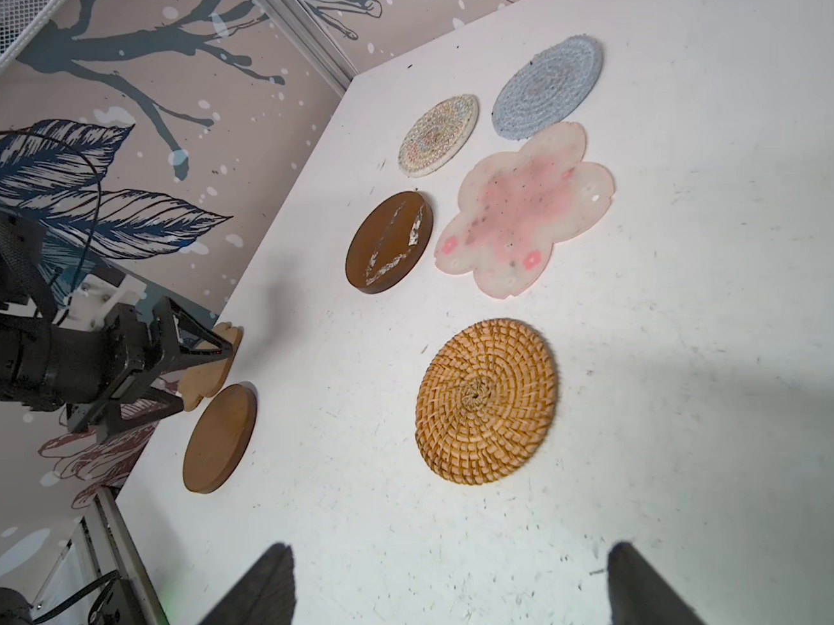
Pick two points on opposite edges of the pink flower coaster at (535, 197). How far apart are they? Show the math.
Real size ≈ 14.1 cm
Edge pixels: (452, 274), (586, 145)
Size in the image = √((586 − 452)² + (274 − 145)²) = 186 px
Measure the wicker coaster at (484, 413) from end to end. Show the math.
Real size ≈ 10.4 cm
Edge pixels: (476, 483), (496, 319)
Size in the image = √((496 − 476)² + (483 − 319)²) = 165 px
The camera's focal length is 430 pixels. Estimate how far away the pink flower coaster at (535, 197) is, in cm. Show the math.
Distance from the camera = focal length × real size / size in the image = 430 × 14.1 / 186 = 32.6 cm
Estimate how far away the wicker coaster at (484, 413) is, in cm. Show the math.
Distance from the camera = focal length × real size / size in the image = 430 × 10.4 / 165 = 27.1 cm
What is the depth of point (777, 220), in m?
0.227
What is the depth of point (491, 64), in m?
0.483
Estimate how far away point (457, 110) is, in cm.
47.1
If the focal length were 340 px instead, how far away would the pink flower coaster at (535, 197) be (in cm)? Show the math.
Distance from the camera = focal length × real size / size in the image = 340 × 14.1 / 186 = 25.8 cm
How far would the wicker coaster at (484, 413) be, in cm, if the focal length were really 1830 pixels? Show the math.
Distance from the camera = focal length × real size / size in the image = 1830 × 10.4 / 165 = 115.3 cm
